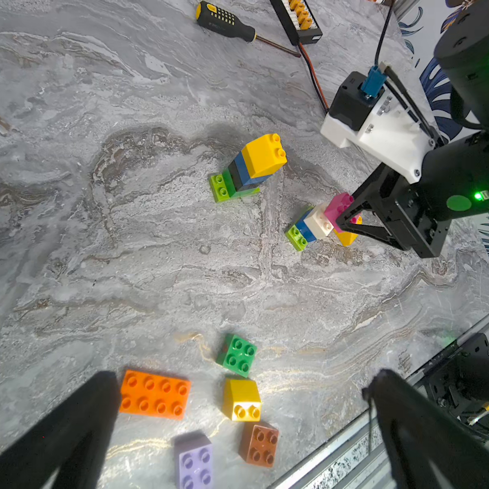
How far apart are the fingertips and the orange brick at (x=153, y=394)? Roughly is fine.

approx. 8 in

So is the pink brick at (x=341, y=201) left of the fingers, or right of them?

right

Work out how much the end effector should move sideways and vertically to point at the yellow brick at (x=262, y=151). Roughly is fine.

right 1 in and up 1 in

